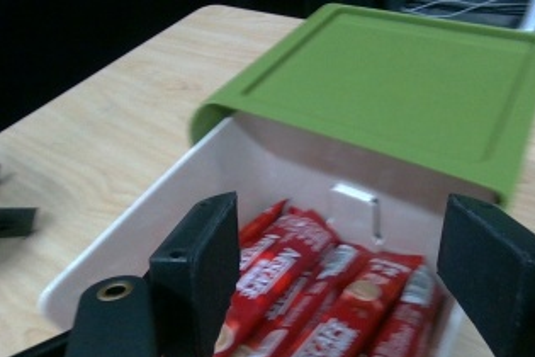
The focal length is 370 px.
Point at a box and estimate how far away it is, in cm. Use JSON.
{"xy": [372, 119], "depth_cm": 16.4}
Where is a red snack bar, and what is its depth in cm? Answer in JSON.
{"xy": [410, 322], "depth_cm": 16.9}
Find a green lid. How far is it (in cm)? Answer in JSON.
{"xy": [415, 87], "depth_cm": 17.7}
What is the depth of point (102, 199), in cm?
32.8
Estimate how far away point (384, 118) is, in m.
0.16
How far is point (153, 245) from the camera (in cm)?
17.3
